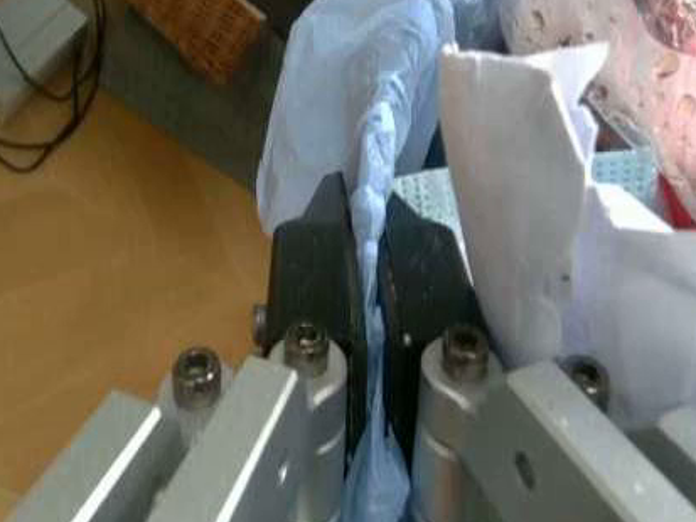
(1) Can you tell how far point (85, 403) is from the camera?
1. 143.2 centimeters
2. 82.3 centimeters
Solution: 2
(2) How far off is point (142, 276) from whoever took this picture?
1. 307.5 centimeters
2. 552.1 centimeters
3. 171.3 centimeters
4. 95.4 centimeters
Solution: 4
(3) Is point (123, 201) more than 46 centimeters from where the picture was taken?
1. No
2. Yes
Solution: 2
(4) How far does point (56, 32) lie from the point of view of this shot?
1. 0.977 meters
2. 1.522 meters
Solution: 1
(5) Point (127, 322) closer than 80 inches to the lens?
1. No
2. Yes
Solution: 2
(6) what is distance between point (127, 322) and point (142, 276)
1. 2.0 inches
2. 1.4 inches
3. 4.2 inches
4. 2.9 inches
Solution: 4
